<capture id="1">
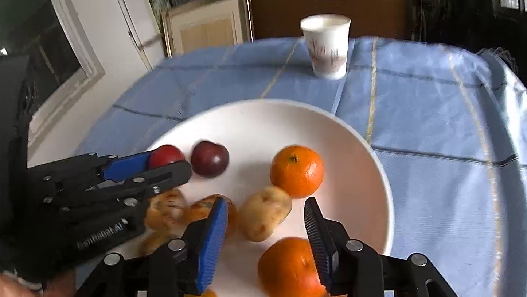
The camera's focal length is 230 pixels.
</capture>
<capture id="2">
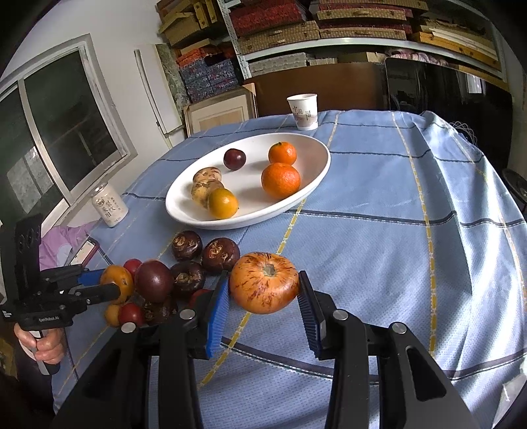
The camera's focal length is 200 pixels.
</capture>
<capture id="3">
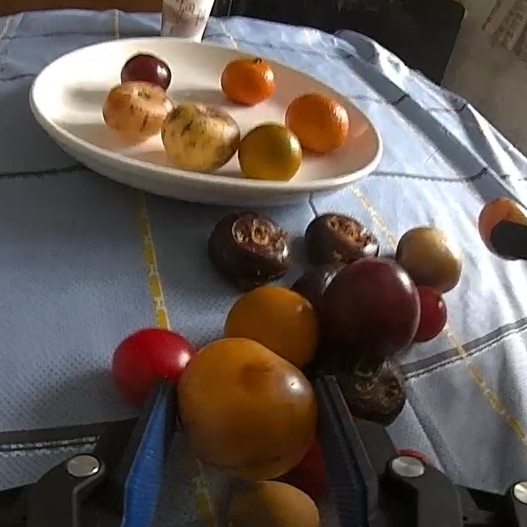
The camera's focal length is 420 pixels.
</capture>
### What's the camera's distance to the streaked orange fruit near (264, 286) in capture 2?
About 4 inches from the camera.

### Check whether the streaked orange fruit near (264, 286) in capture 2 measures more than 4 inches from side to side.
Nope.

